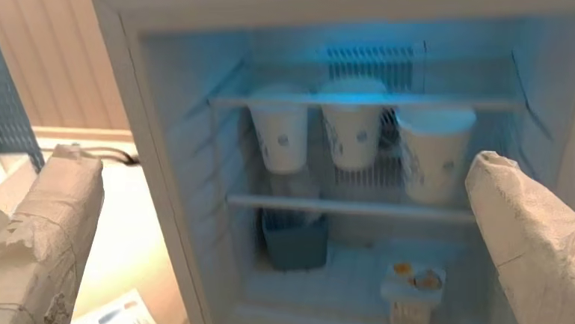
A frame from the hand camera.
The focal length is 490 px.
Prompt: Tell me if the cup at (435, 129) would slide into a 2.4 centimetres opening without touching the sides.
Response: Nope

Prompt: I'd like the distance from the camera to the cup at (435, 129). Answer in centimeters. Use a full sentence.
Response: The estimated depth of the cup at (435, 129) from the camera is 45.8 centimetres.

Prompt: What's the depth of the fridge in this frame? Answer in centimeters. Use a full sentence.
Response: Seen from the camera, the fridge lies at a depth of 36.0 centimetres.

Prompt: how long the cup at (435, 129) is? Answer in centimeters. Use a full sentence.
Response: The longest visible dimension of the cup at (435, 129) is 9.7 centimetres.

